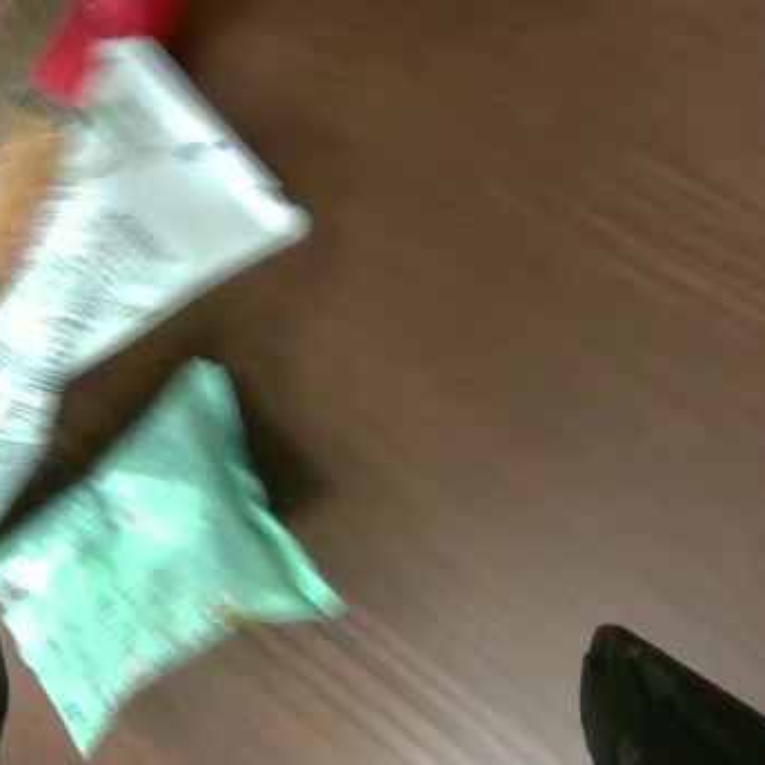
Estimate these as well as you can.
Operator: I'd like the distance from the camera to the green pouch located at (154, 559). Report lengths in cm. Just the number.
Robot: 22.8
Operator: Where is the green pouch located at (154, 559) left-right relative to the gripper fingers, and how far (cm)? Just the number. Count left as positive.
Robot: 4.3
